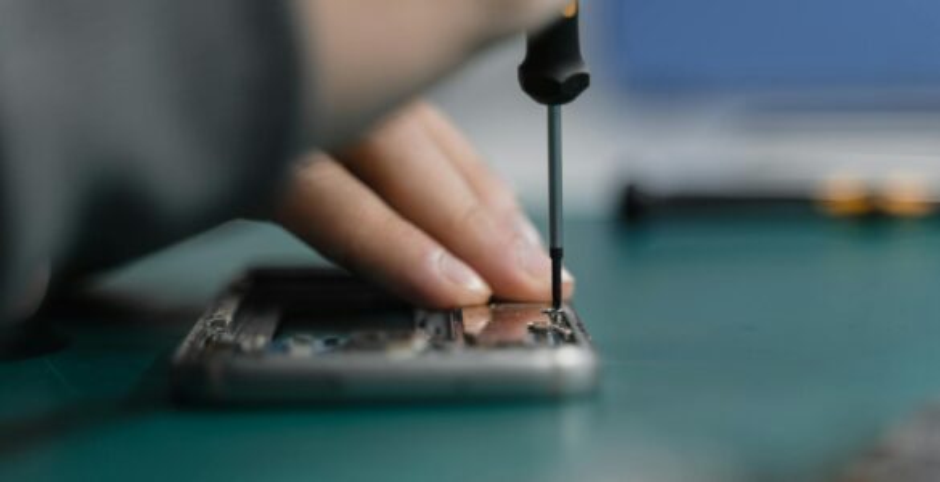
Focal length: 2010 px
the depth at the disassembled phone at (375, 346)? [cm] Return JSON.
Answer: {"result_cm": 34.0}
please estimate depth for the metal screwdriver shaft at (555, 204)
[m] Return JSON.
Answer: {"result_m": 0.366}
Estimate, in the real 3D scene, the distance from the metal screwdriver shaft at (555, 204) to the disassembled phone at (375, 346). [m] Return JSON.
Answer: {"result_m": 0.048}
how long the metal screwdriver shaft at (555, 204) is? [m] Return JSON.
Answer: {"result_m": 0.037}
